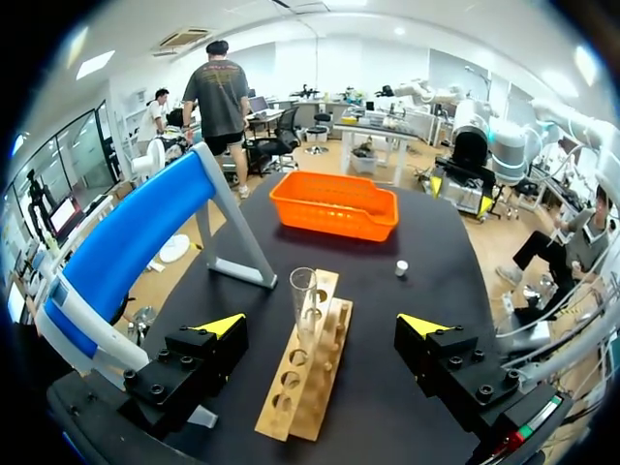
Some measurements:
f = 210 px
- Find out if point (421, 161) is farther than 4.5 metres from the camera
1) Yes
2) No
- 2
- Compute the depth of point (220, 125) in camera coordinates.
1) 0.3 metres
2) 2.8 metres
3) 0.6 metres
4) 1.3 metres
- 4
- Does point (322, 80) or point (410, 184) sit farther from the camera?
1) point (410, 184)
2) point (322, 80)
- 2
